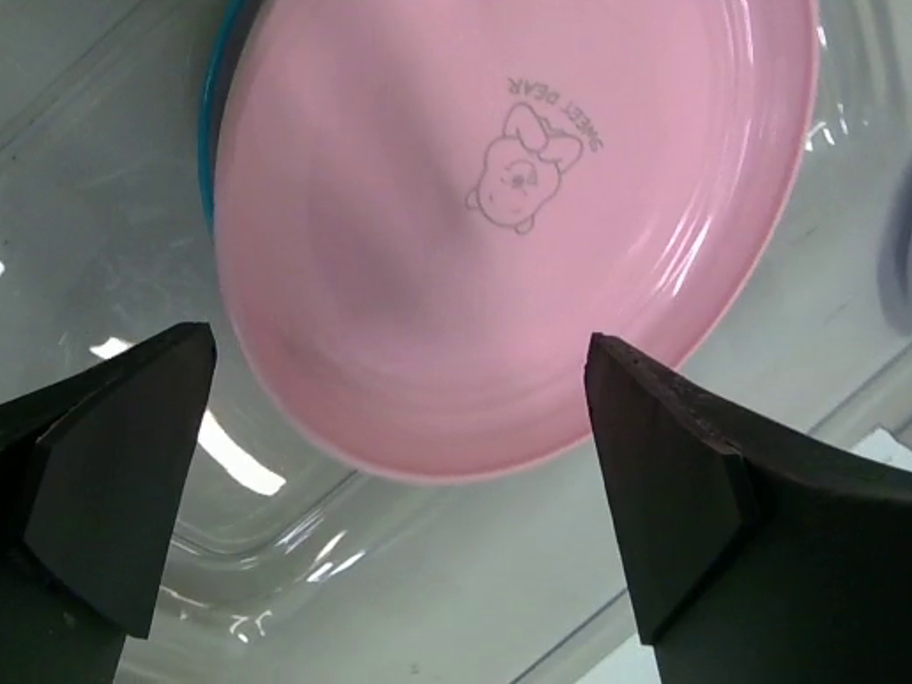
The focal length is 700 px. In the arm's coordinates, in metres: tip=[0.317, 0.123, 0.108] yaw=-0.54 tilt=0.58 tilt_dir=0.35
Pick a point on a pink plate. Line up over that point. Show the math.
Pink plate: at (518, 108)
Where the gripper would land: (296, 201)
Offset right in the picture ~ 0.060 m
Offset up in the picture ~ 0.035 m
Picture right, in the arm's axes = (cos(yaw), sin(yaw)) = (cos(-0.54), sin(-0.54)) = (0.858, -0.514)
Picture up, in the arm's axes = (-sin(yaw), cos(yaw)) = (0.514, 0.858)
Move = offset right * picture right + offset up * picture up = 0.060 * (0.858, -0.514) + 0.035 * (0.514, 0.858) = (0.069, -0.001) m
New position = tip + move = (0.317, 0.123) + (0.069, -0.001) = (0.386, 0.122) m
Length of the move = sqrt(0.069**2 + (-0.001)**2) = 0.069 m
Lined up before moving (within 0.02 m)? 0.069 >= 0.02, so no
